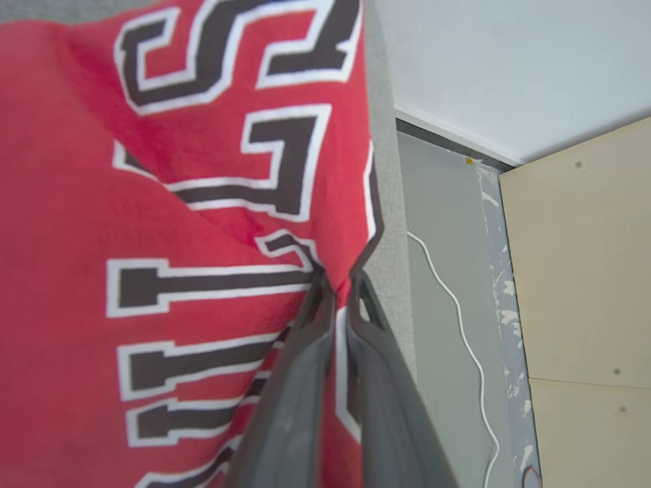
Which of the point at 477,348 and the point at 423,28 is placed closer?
the point at 423,28

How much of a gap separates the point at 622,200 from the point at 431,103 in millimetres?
476

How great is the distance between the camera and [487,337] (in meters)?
0.793

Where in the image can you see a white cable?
(460, 318)

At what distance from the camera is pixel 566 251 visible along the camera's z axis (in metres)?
0.785

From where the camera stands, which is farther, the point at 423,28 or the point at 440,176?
the point at 440,176

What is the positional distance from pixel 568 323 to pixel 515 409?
10.18 inches

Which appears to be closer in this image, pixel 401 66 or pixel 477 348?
pixel 401 66

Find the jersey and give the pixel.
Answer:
(53, 204)

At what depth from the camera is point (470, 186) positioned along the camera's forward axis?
907mm

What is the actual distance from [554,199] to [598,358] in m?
0.407

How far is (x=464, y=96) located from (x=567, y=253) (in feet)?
1.549

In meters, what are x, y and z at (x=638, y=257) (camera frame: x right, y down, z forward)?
(0.676, 0.027, 0.653)

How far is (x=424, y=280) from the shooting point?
0.731m

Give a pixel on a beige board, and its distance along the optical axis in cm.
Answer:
(650, 271), 63.4 cm

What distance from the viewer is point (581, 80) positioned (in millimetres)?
583

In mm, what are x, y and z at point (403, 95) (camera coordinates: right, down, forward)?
(157, -296, 677)

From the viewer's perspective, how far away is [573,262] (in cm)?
77.1

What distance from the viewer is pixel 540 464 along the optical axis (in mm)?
816

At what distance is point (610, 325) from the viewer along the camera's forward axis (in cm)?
69.9
